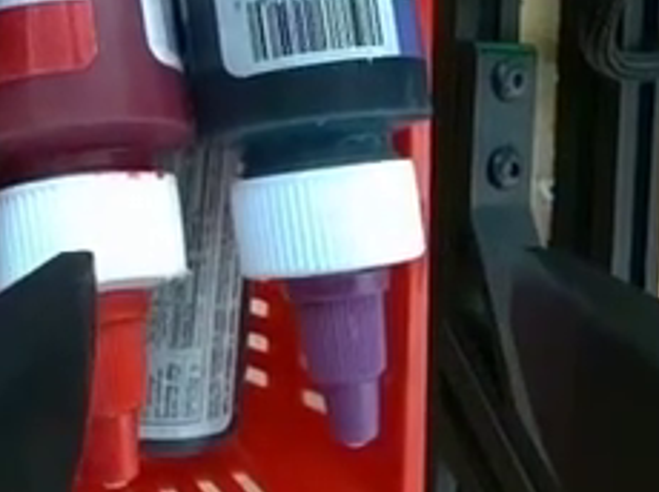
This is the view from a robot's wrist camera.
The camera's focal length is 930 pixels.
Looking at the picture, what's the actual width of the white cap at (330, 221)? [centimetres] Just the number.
1.4
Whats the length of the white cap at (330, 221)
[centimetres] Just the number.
2.7
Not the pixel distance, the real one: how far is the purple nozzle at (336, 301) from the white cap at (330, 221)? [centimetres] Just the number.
1.2
